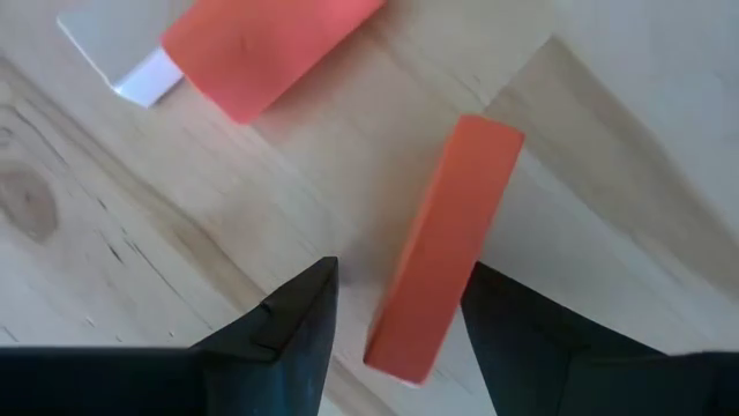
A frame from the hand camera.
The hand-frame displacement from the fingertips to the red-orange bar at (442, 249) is 1 cm right, 2 cm up and 2 cm back.
